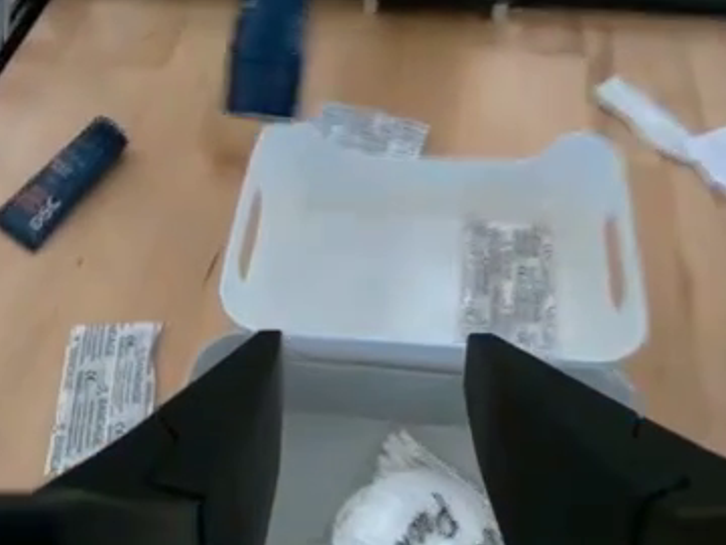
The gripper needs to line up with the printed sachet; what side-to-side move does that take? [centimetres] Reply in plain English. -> Should be 10.1 centimetres right.
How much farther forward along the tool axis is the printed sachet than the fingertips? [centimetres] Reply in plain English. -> That'd be 26.8 centimetres.
